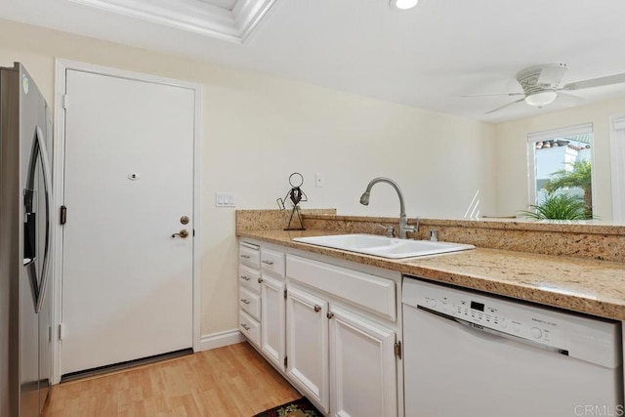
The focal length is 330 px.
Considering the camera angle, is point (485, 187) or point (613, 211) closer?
point (613, 211)

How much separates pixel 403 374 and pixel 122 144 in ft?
6.92

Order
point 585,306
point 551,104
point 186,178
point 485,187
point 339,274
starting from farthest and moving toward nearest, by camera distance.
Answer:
point 485,187 > point 551,104 > point 186,178 > point 339,274 > point 585,306

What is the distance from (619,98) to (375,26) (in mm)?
3260

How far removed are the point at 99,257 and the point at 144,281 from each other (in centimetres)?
31

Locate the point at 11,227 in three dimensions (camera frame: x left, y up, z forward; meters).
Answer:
(1.01, -0.06, 1.10)

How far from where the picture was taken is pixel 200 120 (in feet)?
7.84

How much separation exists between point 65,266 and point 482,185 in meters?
4.51

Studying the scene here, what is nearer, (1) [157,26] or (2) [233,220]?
(1) [157,26]

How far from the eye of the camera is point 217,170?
2.46 metres

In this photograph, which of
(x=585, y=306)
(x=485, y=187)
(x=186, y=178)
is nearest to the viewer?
(x=585, y=306)

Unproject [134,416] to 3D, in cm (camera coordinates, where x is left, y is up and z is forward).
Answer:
(89, -103, 162)

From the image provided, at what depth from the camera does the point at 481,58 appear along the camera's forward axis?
2.49m

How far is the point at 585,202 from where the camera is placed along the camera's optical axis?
384 cm

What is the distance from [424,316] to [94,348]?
81.8 inches

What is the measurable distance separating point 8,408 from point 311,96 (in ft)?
8.84

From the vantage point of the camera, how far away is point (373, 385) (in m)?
1.20

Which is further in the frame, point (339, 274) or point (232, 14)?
point (232, 14)

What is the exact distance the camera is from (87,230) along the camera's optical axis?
2.03 meters

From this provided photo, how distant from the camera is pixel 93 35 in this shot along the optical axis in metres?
2.06

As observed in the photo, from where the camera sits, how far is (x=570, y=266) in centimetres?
102

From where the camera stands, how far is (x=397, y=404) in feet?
3.66

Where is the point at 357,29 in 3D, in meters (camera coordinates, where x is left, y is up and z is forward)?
(-0.29, 1.13, 2.06)
